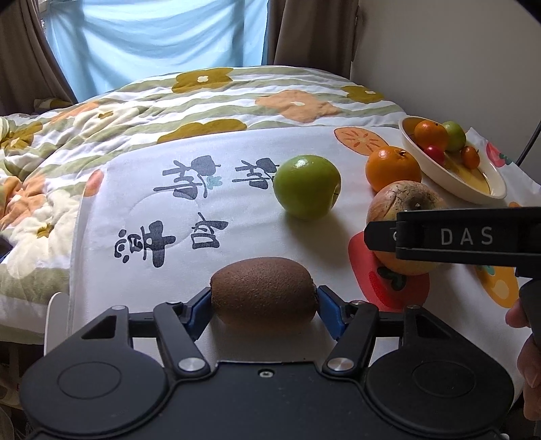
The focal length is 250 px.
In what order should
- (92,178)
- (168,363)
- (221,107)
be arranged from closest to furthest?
(168,363) < (92,178) < (221,107)

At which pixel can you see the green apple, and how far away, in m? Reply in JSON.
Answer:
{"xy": [306, 187], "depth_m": 0.188}

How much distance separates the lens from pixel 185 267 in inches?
7.16

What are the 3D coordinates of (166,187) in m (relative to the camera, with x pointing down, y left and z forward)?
(-0.048, 0.099, 0.235)

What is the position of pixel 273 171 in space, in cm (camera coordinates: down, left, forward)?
(-6.7, -0.7, 25.9)

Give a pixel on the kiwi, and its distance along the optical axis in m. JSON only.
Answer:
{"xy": [264, 293], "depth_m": 0.126}

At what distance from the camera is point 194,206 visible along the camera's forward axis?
221 millimetres

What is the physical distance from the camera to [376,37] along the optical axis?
0.957 metres

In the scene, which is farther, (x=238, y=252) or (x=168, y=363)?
(x=238, y=252)

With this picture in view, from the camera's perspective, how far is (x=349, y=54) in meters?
1.169

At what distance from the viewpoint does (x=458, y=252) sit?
3.10 inches

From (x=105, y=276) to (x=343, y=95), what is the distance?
107.2 cm

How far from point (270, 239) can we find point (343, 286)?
0.225ft

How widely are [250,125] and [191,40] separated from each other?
3.180 ft

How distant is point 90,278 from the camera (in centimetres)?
16.4

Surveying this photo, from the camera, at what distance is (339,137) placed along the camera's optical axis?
1.052 feet

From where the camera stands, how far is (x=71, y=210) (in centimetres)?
46.0

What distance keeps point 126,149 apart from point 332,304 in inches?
28.59

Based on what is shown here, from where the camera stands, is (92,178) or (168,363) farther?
(92,178)
